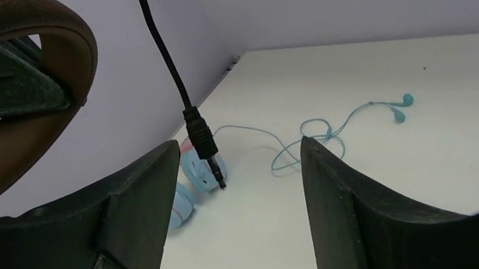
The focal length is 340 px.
the brown headband offset left or right: Left by 3 inches.
